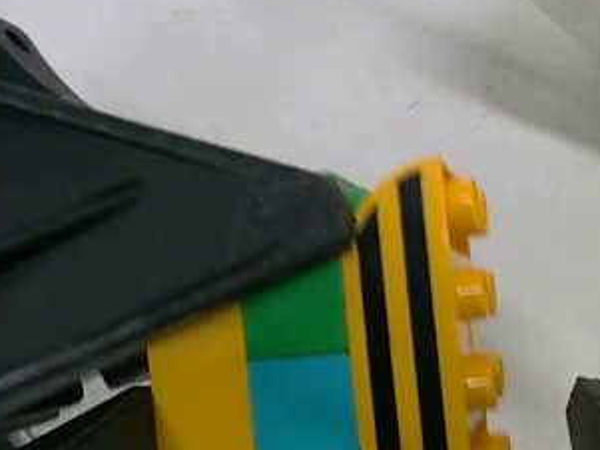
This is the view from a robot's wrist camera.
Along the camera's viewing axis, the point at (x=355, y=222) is 13.7 cm out.
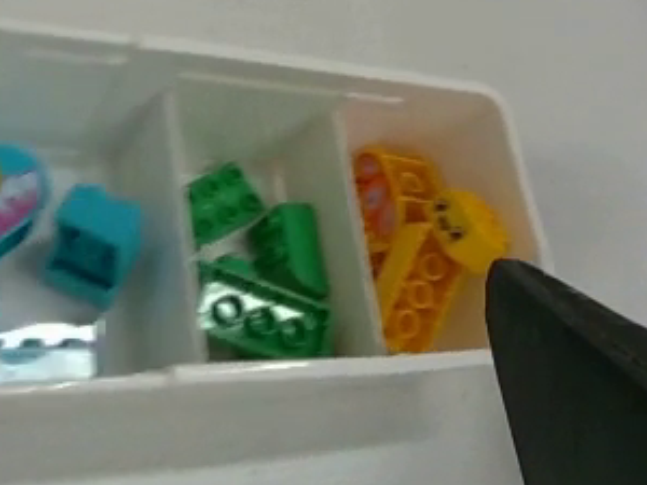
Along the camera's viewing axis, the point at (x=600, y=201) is 60.2 cm out.
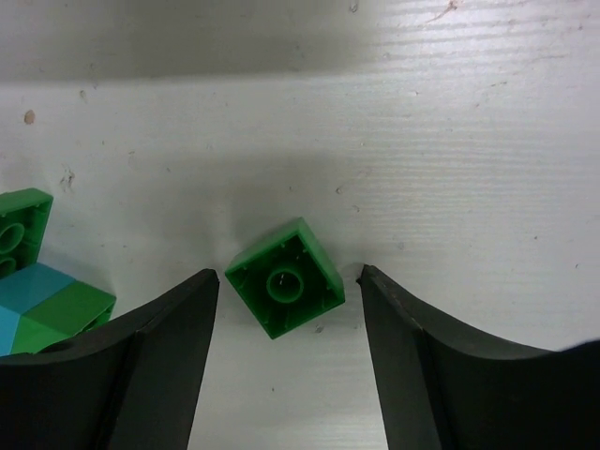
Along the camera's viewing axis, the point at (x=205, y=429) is 18.2 cm out.
